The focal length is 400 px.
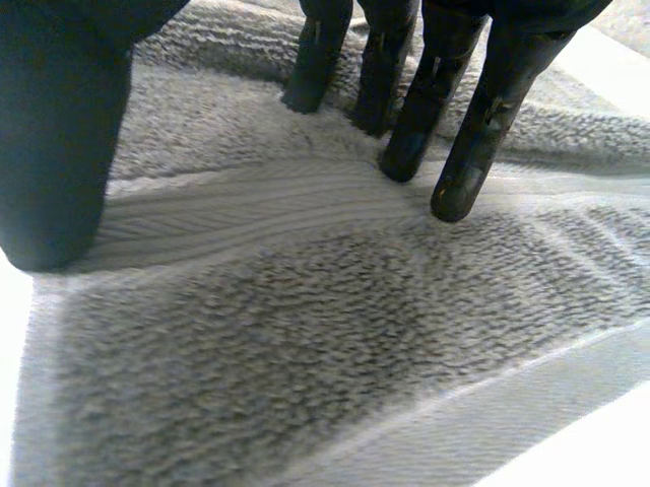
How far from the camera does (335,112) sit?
0.204 m

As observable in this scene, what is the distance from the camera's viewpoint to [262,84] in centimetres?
20.5

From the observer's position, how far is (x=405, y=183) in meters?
0.186

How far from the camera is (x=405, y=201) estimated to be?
182 millimetres

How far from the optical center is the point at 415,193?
184 mm

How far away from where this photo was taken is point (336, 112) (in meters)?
0.204
